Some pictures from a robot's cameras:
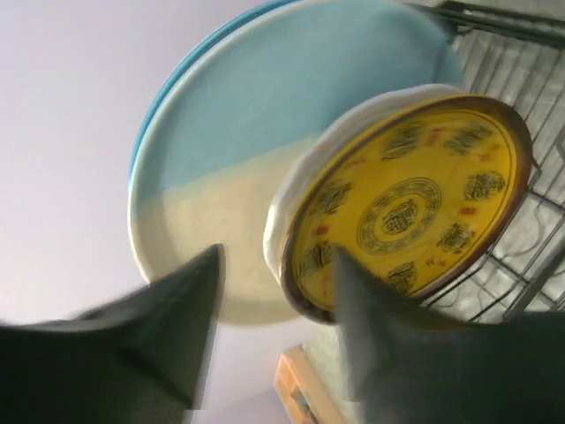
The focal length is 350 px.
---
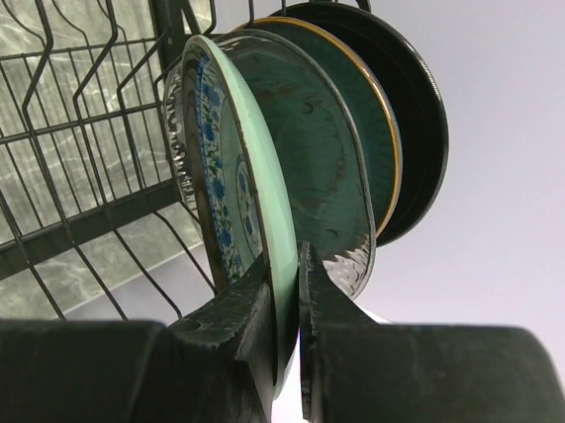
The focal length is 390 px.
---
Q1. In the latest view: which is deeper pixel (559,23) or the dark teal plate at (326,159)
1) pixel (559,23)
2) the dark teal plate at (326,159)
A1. 1

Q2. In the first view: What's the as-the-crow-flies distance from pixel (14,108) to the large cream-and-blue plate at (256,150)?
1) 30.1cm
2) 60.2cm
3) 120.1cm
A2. 1

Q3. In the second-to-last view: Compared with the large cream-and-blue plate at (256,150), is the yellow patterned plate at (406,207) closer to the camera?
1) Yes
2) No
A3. 2

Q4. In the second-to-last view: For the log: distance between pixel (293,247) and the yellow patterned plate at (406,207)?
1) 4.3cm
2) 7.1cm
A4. 2

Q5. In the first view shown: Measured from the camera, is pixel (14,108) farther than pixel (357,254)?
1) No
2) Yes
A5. 2

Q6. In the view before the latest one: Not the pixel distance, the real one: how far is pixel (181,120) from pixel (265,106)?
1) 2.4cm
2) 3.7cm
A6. 2

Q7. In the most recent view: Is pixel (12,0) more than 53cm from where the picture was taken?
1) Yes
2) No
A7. 2

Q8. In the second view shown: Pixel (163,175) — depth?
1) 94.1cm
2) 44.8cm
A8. 2

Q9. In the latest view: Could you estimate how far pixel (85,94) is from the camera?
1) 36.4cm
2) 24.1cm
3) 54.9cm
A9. 1

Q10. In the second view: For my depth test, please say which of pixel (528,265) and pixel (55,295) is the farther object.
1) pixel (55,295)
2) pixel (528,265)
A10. 1

